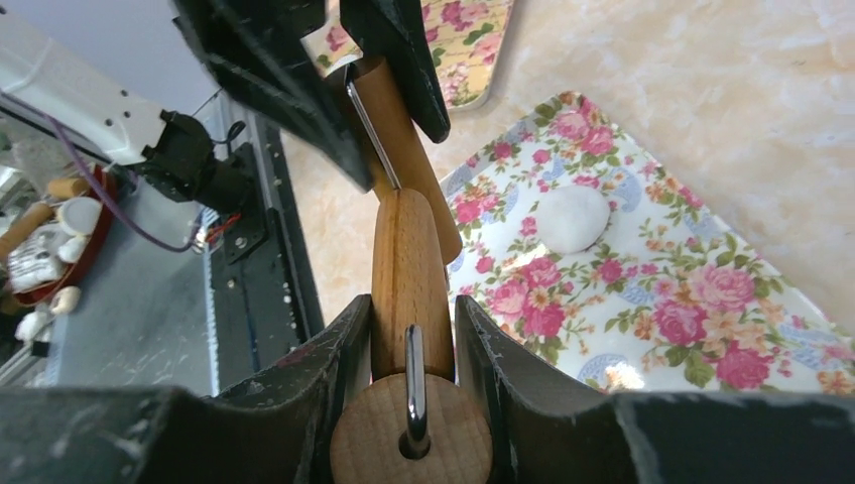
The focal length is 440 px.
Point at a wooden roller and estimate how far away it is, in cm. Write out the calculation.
Location: (407, 276)
Edges: (372, 284), (445, 284)
Size in pixels = 445 - 372 = 73 px
True size ≈ 2.3 cm
Depth = focal length × true size / size in pixels = 440 × 2.3 / 73 = 13.9 cm
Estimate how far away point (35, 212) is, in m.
0.792
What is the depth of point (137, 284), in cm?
65.9
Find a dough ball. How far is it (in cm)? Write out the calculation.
Location: (571, 216)
Edges: (537, 226), (609, 213)
Size in pixels = √((609 - 537)² + (226 - 213)²) = 73 px
True size ≈ 5.1 cm
Depth = focal length × true size / size in pixels = 440 × 5.1 / 73 = 30.7 cm
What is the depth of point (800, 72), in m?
0.300
